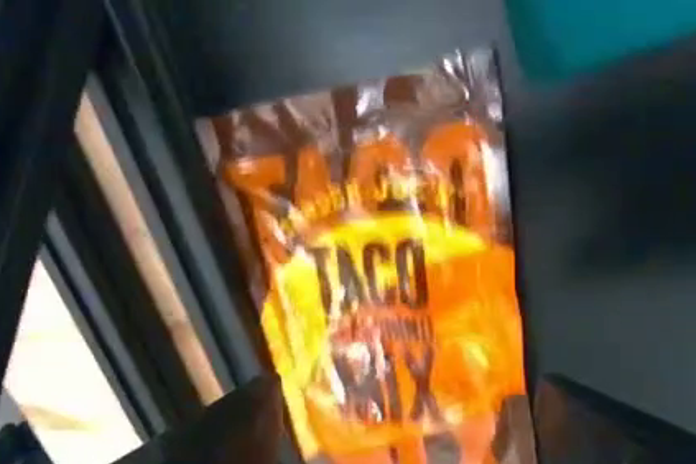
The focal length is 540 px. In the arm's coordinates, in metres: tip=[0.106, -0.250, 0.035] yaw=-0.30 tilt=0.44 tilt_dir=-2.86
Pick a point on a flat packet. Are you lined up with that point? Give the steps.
Flat packet: pixel (382, 321)
Where the gripper would land: (460, 284)
Gap right in the image ≈ -0.022 m
Gap up in the image ≈ -0.015 m
Image right, in the arm's axes = (cos(yaw), sin(yaw)) = (cos(-0.30), sin(-0.30)) = (0.955, -0.296)
Image up, in the arm's axes = (-sin(yaw), cos(yaw)) = (0.296, 0.955)
Move = gap right · image right + gap up · image up = -0.022 · (0.955, -0.296) + (-0.015) · (0.296, 0.955) = (-0.025, -0.008) m
Target = tip + move = (0.106, -0.250) + (-0.025, -0.008) = (0.081, -0.258) m
Length of the move = √((-0.025)² + (-0.008)²) = 0.026 m
Lined up (within 0.02 m)? 0.026 ≥ 0.02, so no
